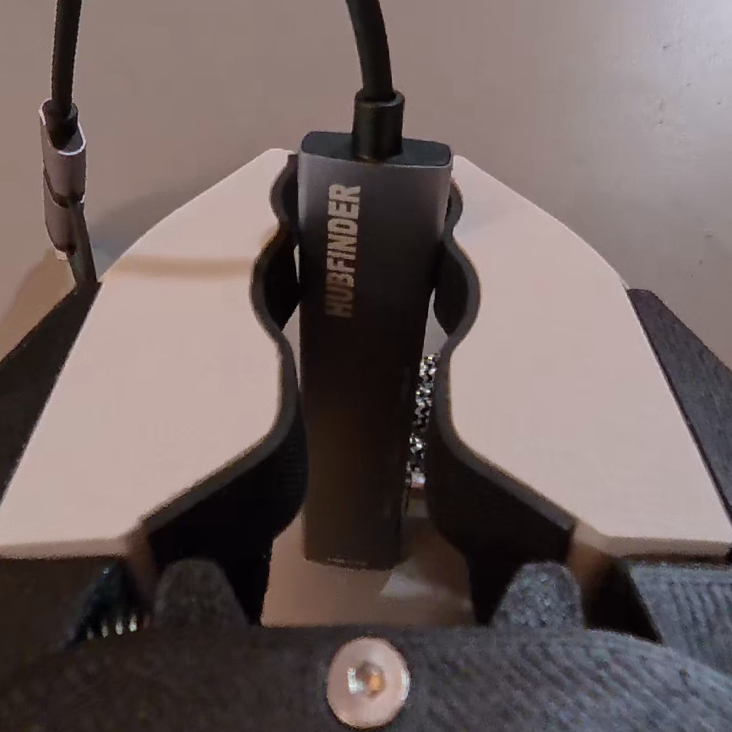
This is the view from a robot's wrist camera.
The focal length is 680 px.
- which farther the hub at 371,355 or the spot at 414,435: the spot at 414,435
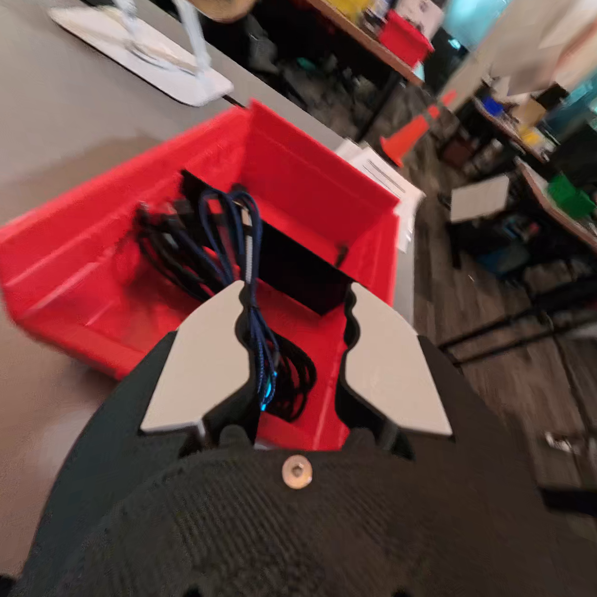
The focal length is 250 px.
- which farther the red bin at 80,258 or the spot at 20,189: the spot at 20,189
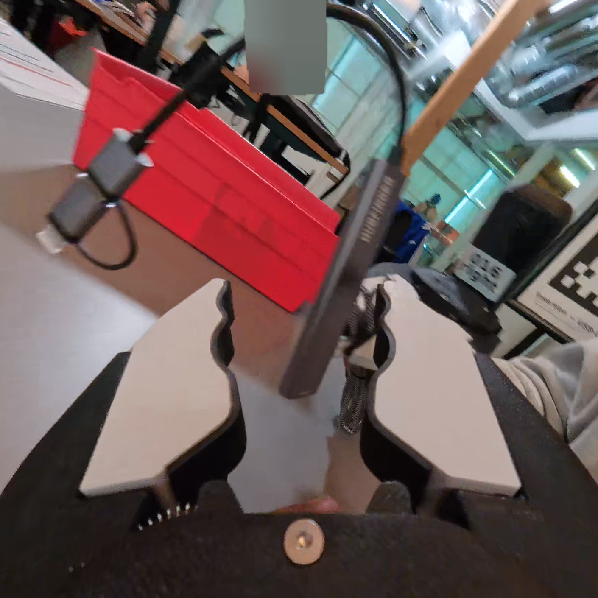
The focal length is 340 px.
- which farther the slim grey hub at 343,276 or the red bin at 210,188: the red bin
